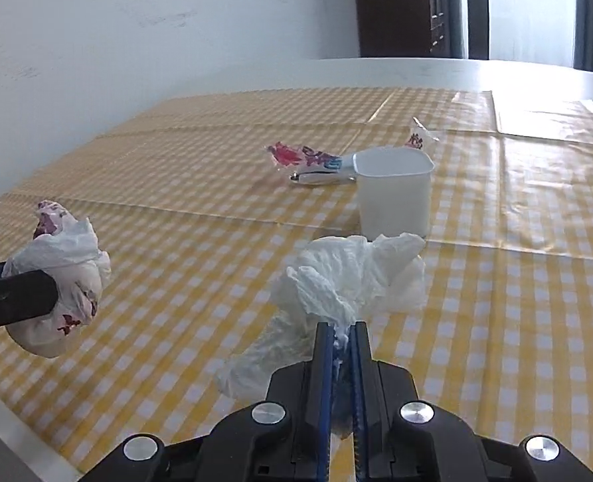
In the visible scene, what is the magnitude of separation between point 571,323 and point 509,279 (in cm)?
5.8

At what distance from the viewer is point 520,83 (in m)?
0.71

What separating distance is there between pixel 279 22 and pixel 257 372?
1.62 metres

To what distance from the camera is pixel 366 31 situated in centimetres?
220.3

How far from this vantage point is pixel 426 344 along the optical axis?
0.23 meters

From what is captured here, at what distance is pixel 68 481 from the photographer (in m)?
0.18

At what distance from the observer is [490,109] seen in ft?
1.91

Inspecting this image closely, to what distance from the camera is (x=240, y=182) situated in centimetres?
46.5

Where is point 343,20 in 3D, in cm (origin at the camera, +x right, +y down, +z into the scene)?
(23.6, -121.2, 200.8)

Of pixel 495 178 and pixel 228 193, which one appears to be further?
pixel 228 193

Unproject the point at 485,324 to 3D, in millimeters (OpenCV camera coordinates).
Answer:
(118, 53, 233)

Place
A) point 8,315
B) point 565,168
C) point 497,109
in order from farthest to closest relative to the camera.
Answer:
point 497,109
point 565,168
point 8,315

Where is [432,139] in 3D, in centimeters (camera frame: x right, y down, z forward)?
(14.3, -10.8, 40.6)

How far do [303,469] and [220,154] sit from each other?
0.52 m

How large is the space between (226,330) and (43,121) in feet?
2.42

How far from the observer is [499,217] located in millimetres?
328

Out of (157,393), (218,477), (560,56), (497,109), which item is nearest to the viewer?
(218,477)

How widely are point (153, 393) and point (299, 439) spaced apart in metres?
0.18

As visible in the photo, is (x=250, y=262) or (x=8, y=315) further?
(x=250, y=262)

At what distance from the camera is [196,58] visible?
43.90 inches

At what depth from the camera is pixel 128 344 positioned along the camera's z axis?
10.58 inches

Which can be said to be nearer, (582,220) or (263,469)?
(263,469)

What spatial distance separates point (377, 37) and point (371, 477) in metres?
2.52
